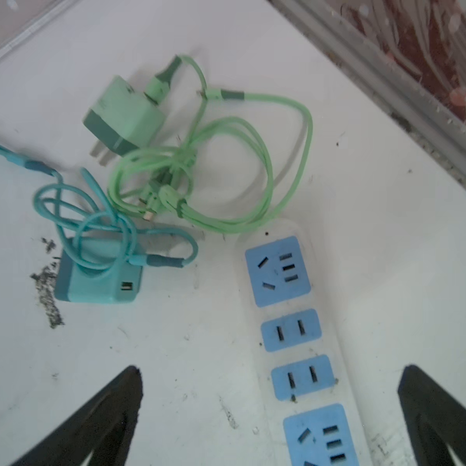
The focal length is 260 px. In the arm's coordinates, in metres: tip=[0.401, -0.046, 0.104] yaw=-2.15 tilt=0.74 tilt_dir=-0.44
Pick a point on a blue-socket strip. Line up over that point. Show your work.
Blue-socket strip: at (288, 322)
Where the gripper would land: (283, 350)
Offset right in the picture ≈ 0.004 m
Offset up in the picture ≈ 0.014 m
Picture right, in the arm's axes = (cos(yaw), sin(yaw)) = (cos(-2.15), sin(-2.15)) = (-0.547, -0.837)
Picture up, in the arm's axes = (-sin(yaw), cos(yaw)) = (0.837, -0.547)
Move = offset right × picture right + offset up × picture up = 0.004 × (-0.547, -0.837) + 0.014 × (0.837, -0.547) = (0.010, -0.011) m
Goal = tip + move = (0.401, -0.046) + (0.010, -0.011) = (0.411, -0.057) m
Length of the move = √(0.010² + (-0.011)²) = 0.015 m
Lined up before the move (within 0.02 m)? 0.015 < 0.02, so yes
